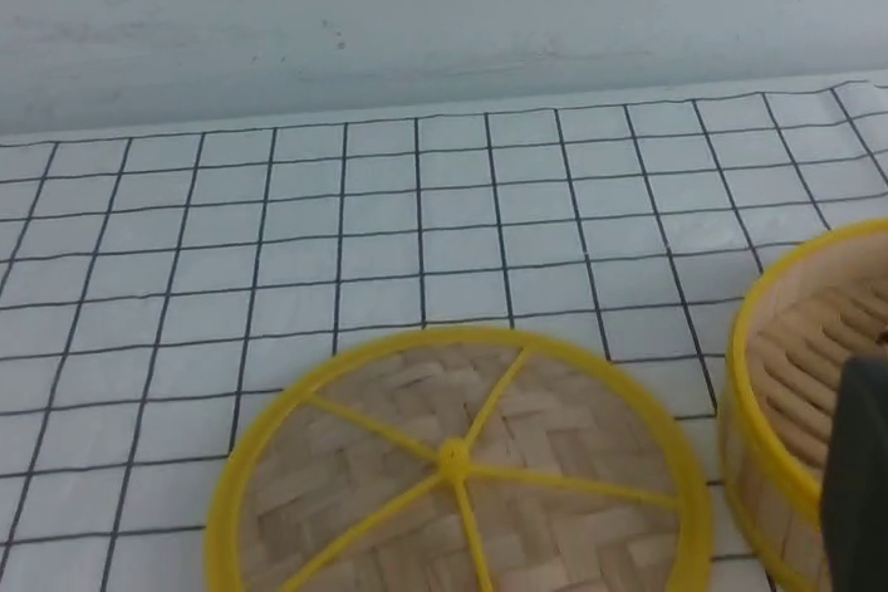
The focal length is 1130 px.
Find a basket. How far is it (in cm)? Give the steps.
Position in the image: (471, 464)
Edges: (230, 459), (696, 459)
Size in the image = 696 − 230 = 466 px
Actual size ≈ 21.5 cm
Distance = focal length × actual size / size in the image = 1130 × 21.5 / 466 = 52.1 cm
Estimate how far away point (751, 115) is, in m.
0.769
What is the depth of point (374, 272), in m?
0.656
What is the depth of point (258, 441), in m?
0.534
